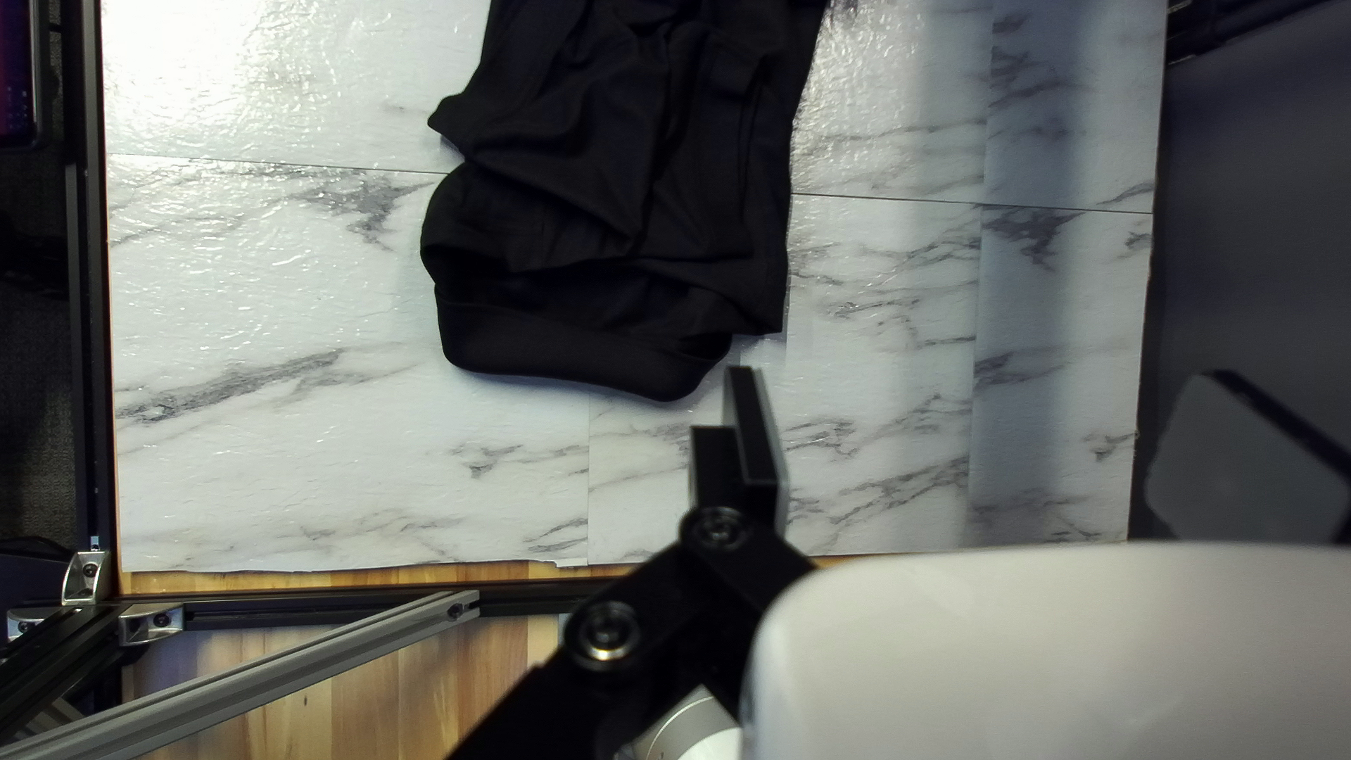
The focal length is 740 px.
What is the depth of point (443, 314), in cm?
48.4
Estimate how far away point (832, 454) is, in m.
0.576
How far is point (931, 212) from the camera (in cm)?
57.8
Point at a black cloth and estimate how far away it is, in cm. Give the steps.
Position in the image: (607, 222)
Endpoints: (463, 164), (788, 206)
Size in the image = sqrt((788 - 463)**2 + (206 - 164)**2) = 328 px
Actual size ~ 22.9 cm
Distance = focal length * actual size / size in the image = 740 * 22.9 / 328 = 51.7 cm
